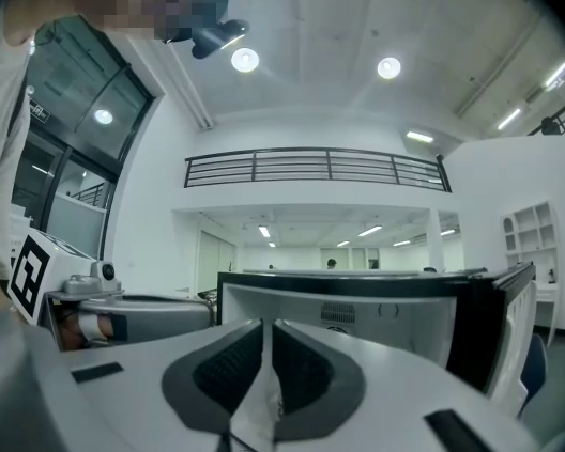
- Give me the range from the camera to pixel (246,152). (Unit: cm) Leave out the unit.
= 333
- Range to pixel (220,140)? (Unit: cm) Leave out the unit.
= 356
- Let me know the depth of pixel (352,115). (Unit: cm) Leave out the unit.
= 369
